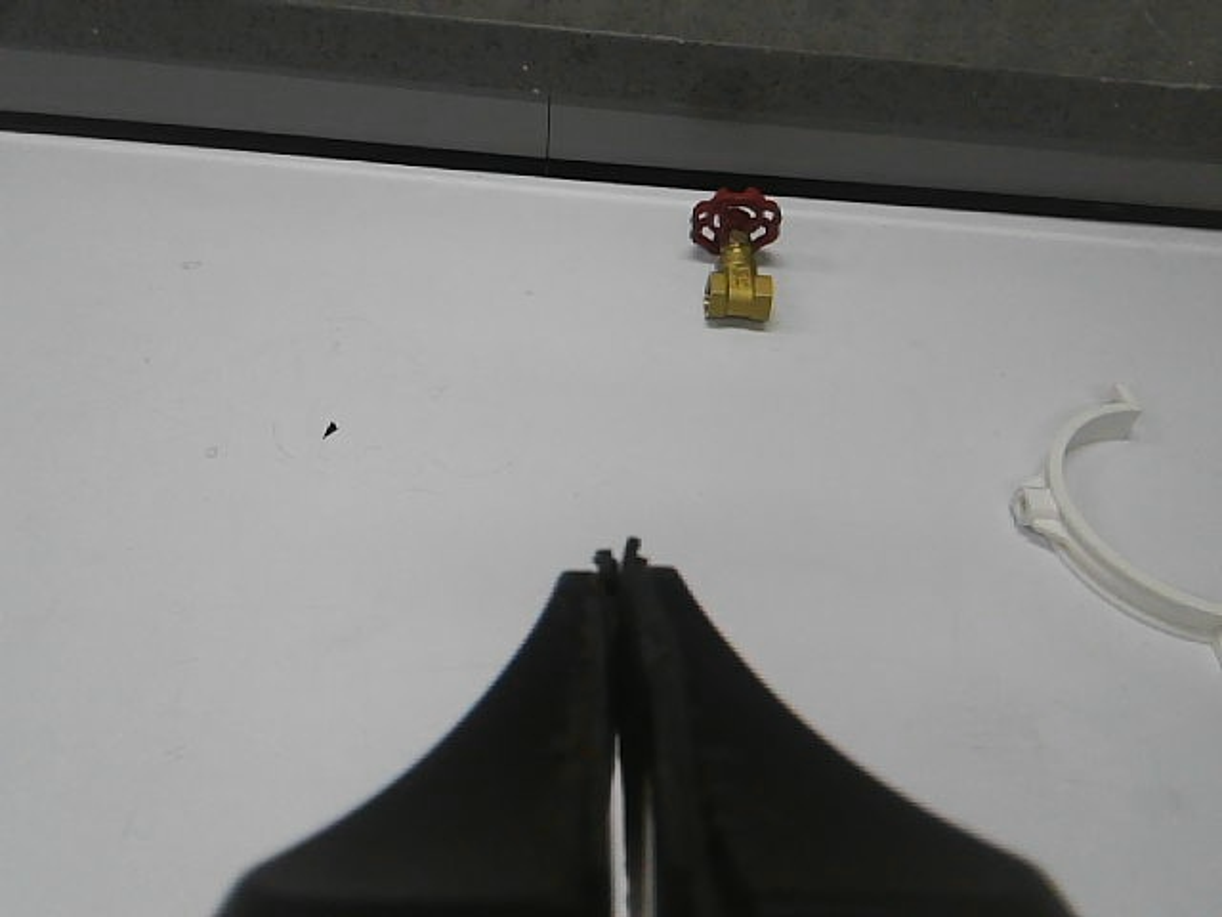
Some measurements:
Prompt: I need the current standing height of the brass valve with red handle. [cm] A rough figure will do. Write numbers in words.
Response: four centimetres

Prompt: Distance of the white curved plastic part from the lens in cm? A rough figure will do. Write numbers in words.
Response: forty-one centimetres

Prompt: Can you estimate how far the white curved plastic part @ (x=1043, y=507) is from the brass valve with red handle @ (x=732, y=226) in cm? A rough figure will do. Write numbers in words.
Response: twenty-two centimetres

